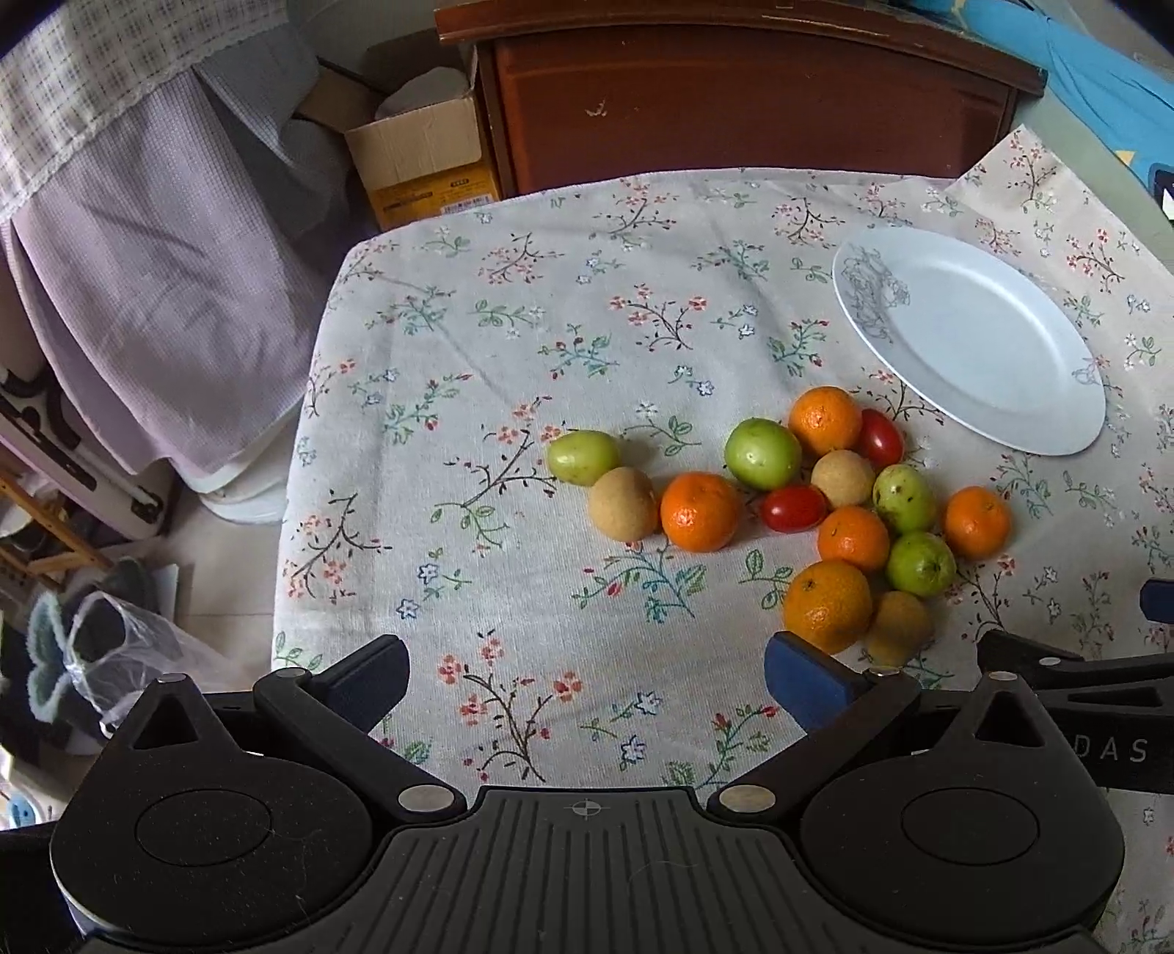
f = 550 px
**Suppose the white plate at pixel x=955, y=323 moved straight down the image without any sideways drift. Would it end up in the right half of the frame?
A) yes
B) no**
A

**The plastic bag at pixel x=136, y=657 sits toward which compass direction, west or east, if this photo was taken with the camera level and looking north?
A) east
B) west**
B

